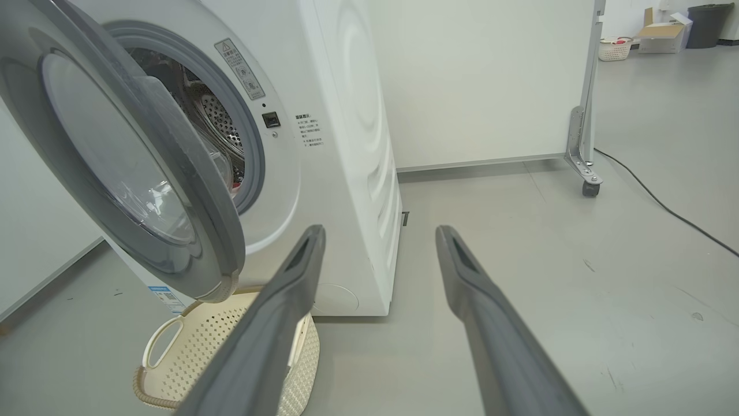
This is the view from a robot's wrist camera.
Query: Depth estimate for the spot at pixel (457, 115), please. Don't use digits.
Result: Ninety-three centimetres.
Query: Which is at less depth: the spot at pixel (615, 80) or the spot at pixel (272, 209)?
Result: The spot at pixel (272, 209).
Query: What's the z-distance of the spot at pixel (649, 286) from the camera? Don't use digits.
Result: Fifty-two centimetres.
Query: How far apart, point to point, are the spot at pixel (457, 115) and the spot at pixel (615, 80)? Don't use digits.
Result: One hundred fifty-five centimetres.
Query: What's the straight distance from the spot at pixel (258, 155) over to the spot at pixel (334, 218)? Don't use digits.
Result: Fifteen centimetres.
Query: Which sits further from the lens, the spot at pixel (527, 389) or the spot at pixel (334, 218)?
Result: The spot at pixel (334, 218).
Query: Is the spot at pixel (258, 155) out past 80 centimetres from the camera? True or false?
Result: False.
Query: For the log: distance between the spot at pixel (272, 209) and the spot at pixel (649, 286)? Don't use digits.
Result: Seventy-two centimetres.
